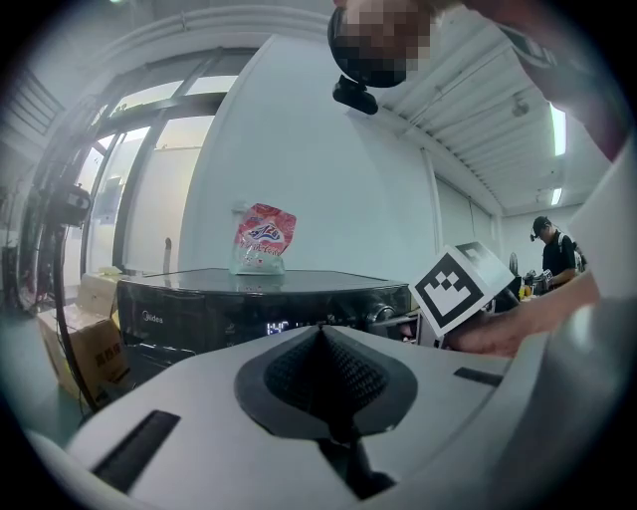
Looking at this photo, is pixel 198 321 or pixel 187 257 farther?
pixel 187 257

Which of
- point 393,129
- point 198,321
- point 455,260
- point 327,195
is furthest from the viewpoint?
point 393,129

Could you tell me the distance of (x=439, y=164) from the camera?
1730mm

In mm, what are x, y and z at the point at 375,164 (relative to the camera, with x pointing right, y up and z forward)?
(565, 840, 1260)

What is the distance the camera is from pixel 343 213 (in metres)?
1.129

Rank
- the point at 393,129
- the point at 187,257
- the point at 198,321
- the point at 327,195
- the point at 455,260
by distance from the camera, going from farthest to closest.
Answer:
the point at 393,129, the point at 327,195, the point at 187,257, the point at 198,321, the point at 455,260

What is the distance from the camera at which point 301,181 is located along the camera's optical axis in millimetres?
1043

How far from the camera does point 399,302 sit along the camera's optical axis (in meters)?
0.280

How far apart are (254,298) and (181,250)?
0.994 m

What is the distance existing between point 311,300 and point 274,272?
280 millimetres

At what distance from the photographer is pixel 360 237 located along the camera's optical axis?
3.817ft

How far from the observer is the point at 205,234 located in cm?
84.8

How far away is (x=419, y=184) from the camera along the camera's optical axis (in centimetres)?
146.0

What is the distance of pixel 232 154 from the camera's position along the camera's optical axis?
90.5 cm

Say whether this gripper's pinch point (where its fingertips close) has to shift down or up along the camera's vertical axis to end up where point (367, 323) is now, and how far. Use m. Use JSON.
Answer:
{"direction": "down", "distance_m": 0.072}

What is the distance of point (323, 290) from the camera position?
238mm

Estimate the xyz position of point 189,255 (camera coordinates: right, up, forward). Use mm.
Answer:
(-828, -19, 808)

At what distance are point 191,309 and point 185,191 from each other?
1.481 meters

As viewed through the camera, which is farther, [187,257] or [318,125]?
[318,125]

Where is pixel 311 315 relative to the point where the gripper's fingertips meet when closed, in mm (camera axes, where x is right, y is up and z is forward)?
(-16, -43, 111)

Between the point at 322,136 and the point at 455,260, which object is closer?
the point at 455,260

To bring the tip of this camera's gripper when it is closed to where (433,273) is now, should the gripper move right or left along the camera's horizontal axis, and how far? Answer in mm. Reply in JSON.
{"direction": "right", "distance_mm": 113}

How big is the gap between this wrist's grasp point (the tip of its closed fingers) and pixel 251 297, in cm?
13.7

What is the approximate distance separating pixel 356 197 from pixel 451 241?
6.026 ft

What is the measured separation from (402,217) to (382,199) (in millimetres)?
282

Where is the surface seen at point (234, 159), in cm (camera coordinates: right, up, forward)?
(-59.7, 67.6, 90.9)

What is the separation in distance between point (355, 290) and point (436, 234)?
6.066 ft
